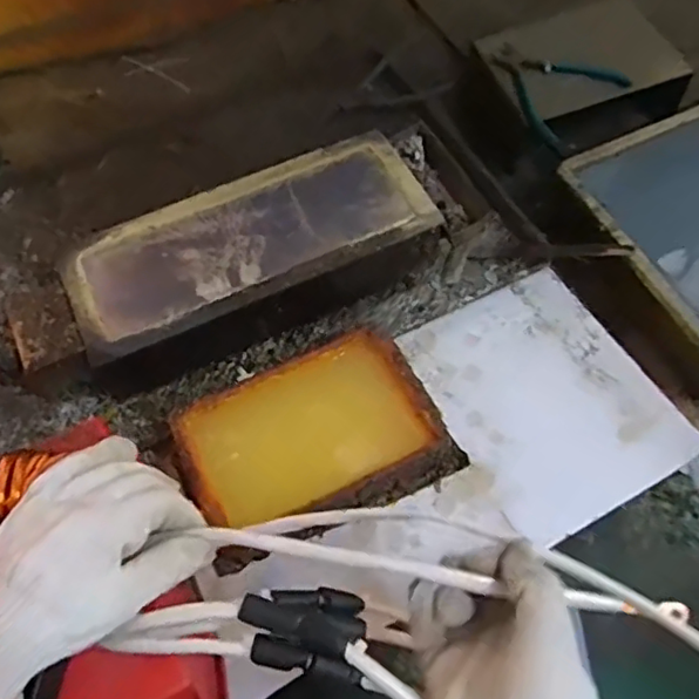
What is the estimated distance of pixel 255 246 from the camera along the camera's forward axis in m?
0.64

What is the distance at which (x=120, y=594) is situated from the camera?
1.207 feet

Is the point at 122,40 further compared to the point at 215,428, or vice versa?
the point at 122,40

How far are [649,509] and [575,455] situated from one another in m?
0.97

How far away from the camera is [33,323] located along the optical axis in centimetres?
61.2

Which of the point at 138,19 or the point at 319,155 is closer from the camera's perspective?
the point at 319,155

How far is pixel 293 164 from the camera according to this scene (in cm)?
68.2

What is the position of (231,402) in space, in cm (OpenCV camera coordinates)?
(-10.1, 4.6, 57.7)

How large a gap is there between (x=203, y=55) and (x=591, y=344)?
64.5cm

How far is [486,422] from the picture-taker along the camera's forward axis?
24.58 inches

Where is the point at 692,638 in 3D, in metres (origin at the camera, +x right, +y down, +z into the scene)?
(0.189, 0.159, 0.372)

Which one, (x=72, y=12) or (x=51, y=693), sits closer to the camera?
(x=51, y=693)

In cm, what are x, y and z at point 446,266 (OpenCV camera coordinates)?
(10.1, -8.6, 70.6)

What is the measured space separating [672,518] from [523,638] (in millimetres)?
1252

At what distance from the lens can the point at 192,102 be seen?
0.87 metres

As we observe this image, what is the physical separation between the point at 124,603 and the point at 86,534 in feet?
0.14

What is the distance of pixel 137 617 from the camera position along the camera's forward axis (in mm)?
386

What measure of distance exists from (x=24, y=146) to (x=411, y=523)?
2.131ft

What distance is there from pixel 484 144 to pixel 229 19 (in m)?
0.42

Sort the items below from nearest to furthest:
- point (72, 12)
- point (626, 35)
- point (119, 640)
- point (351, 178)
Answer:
point (119, 640)
point (351, 178)
point (626, 35)
point (72, 12)

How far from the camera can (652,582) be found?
1382 millimetres

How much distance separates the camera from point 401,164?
0.67 meters

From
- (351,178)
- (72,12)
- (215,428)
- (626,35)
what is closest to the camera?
(215,428)
